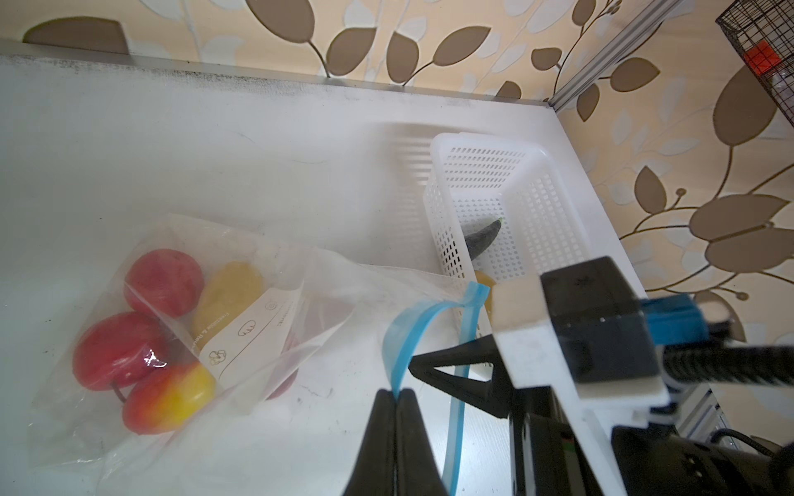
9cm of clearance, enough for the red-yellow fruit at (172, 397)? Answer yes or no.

yes

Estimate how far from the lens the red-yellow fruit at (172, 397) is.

approximately 23.1cm

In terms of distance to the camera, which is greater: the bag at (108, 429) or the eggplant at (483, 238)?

the eggplant

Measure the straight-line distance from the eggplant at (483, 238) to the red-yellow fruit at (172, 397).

approximately 41.5cm

